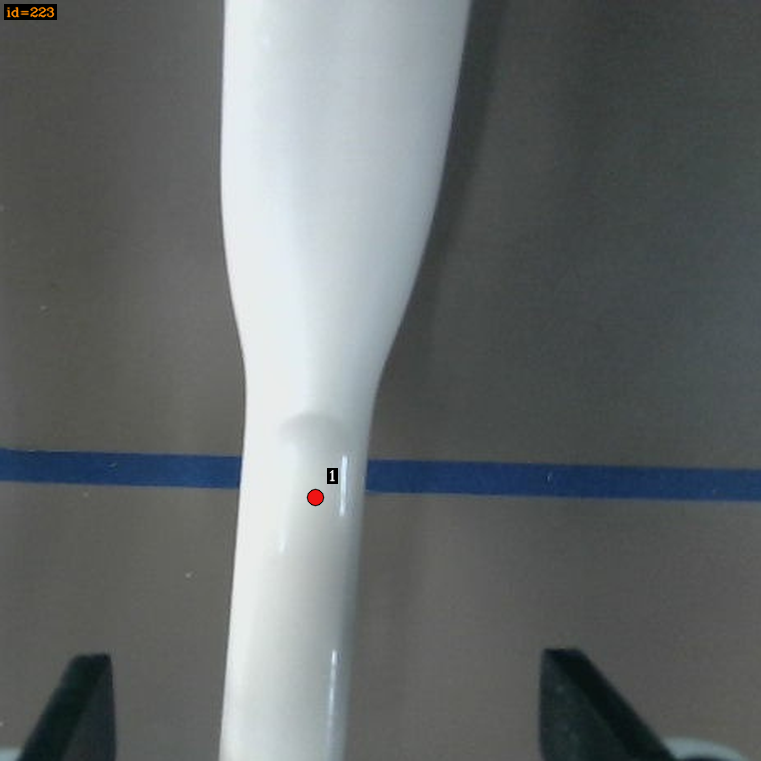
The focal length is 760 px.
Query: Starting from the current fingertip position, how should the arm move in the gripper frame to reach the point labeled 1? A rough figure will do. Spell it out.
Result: left: three millimetres, then up: forty-three millimetres, then back: nineteen millimetres
